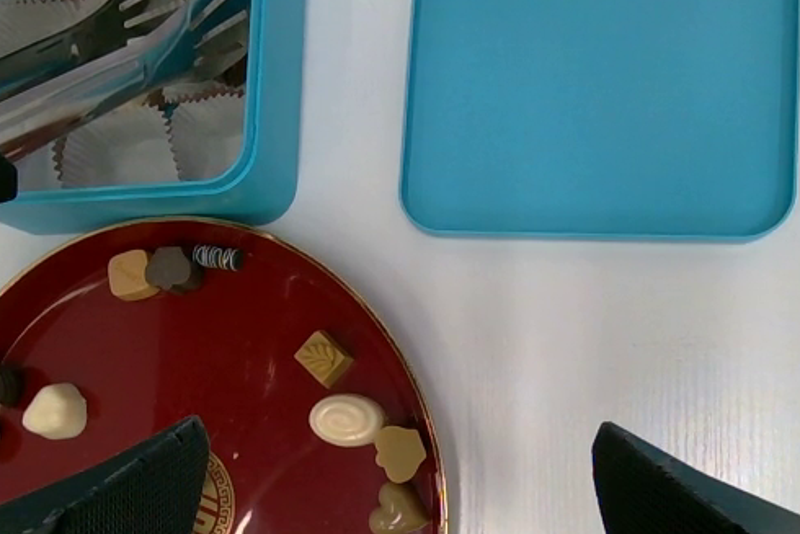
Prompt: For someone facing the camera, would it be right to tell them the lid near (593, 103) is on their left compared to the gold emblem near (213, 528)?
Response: yes

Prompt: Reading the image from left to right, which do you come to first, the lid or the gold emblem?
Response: the gold emblem

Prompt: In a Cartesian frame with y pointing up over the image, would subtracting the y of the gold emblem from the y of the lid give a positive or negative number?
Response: positive

